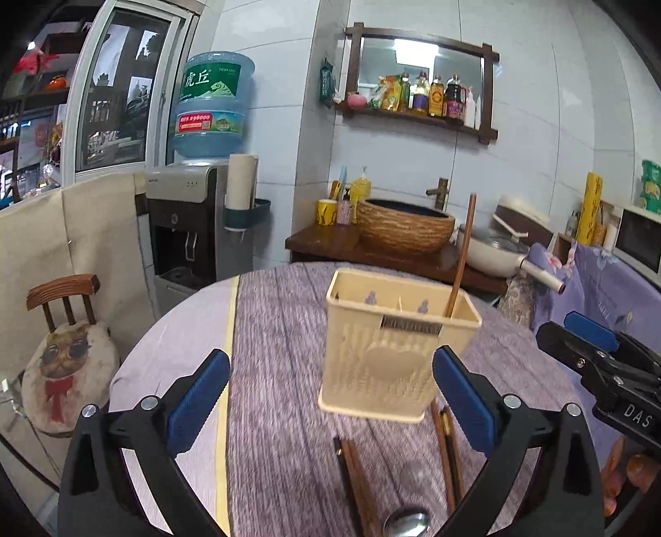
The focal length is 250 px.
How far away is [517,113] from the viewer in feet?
2.571

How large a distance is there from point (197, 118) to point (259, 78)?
316 millimetres

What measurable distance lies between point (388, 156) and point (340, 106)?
0.332 meters

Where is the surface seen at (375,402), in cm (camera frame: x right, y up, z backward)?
(4.9, -13.9, -25.4)

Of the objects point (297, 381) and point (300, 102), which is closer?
point (297, 381)

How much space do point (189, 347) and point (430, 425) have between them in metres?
0.347

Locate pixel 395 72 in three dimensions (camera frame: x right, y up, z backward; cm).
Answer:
(30.5, 97.9, -88.9)

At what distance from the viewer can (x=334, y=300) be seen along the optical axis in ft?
0.677

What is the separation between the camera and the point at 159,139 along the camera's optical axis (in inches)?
27.64

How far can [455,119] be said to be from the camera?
32.46 inches

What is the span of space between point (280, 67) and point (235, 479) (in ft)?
3.544

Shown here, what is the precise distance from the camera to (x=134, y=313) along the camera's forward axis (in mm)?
748

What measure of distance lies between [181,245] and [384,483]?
864mm

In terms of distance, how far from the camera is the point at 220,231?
73.7cm

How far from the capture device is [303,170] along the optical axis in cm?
88.0

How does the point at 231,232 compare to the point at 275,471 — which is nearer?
the point at 275,471

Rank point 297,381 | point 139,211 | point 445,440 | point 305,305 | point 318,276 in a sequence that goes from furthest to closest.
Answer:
point 139,211 → point 318,276 → point 305,305 → point 297,381 → point 445,440

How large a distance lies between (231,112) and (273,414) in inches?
32.28

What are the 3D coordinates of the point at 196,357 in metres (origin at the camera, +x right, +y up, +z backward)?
(-0.190, -0.114, -0.309)

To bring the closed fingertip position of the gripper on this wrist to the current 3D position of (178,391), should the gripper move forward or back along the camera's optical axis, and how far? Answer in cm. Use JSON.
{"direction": "back", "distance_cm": 6.1}

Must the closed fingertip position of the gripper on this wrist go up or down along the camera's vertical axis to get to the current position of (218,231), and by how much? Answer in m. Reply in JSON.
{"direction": "up", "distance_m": 0.177}

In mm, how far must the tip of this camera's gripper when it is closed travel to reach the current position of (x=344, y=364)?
116

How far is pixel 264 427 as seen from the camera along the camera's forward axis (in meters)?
0.236

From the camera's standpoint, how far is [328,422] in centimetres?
25.4

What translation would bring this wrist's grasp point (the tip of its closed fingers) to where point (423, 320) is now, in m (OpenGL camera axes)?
(0.077, -0.001, -0.067)

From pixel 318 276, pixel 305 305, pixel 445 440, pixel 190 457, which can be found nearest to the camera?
pixel 190 457

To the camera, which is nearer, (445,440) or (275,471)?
(275,471)
